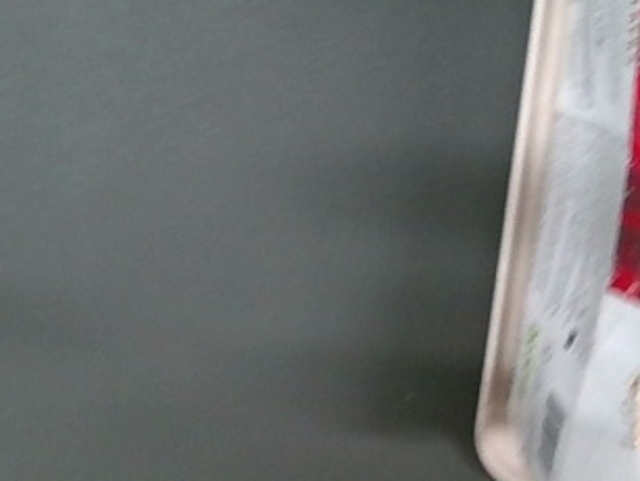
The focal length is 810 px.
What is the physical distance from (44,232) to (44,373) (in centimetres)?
6.9

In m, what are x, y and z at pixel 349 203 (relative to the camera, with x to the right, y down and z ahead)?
(0.013, -0.016, 0.354)

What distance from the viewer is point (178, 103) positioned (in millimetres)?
346

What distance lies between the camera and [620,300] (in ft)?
0.82

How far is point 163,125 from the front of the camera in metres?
0.35

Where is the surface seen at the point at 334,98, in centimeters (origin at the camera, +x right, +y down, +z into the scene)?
(0.6, -5.9, 34.4)

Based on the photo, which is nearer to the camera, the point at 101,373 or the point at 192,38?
the point at 192,38

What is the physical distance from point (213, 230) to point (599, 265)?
16.8 centimetres

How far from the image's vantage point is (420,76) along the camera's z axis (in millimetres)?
341

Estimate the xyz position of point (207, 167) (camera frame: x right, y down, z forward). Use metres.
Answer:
(-0.048, -0.031, 0.352)

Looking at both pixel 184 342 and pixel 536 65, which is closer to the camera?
pixel 536 65

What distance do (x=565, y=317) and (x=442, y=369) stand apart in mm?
91

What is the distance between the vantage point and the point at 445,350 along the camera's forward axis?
14.54 inches

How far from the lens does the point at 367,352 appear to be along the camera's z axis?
1.216ft

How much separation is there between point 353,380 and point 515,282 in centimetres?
8.7

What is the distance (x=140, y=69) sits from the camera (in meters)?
0.34

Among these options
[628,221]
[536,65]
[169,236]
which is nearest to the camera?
[628,221]

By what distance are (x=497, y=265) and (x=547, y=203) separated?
37mm

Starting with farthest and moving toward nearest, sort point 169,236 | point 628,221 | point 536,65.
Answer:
point 169,236 → point 536,65 → point 628,221

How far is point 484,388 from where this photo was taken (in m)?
0.37

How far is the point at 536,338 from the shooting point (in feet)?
1.08

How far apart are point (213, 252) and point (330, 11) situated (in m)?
0.11

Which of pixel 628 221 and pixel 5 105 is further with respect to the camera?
pixel 5 105
